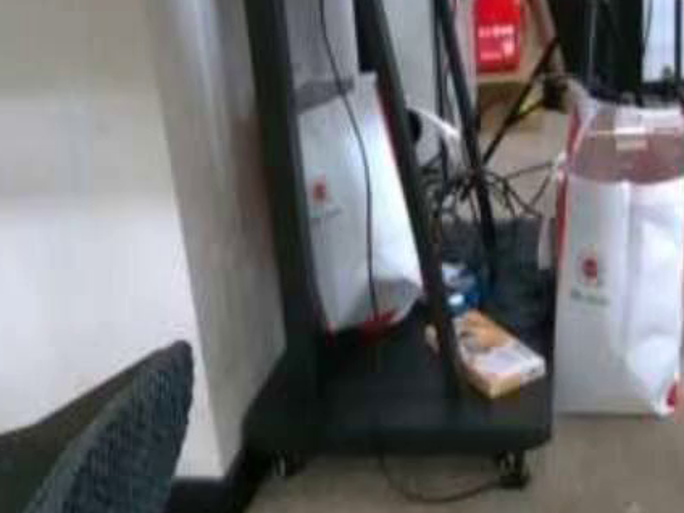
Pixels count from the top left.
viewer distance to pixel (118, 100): 922 mm
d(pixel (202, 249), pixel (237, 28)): 242 mm
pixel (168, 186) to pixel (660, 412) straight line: 710 mm
